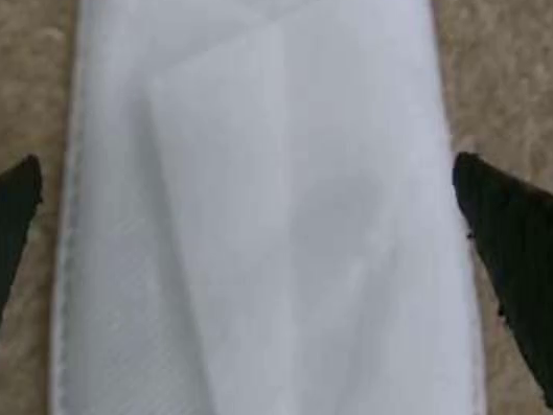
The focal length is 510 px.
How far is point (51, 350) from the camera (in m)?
0.125
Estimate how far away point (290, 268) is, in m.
0.131
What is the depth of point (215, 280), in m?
0.128
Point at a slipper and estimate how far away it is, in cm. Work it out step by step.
Position in the image: (270, 113)
Edges: (67, 153), (452, 153)
Size in the image = 452 - 67 = 385 px
True size ~ 10.7 cm
Depth = focal length * true size / size in the image = 510 * 10.7 / 385 = 14.2 cm
